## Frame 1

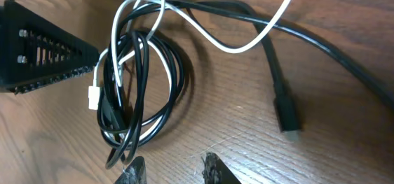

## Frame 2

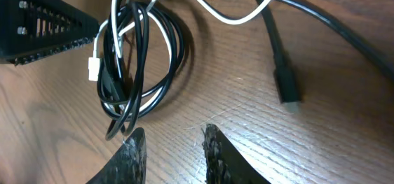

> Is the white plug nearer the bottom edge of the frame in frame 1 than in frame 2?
Yes
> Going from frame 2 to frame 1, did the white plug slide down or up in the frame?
Down
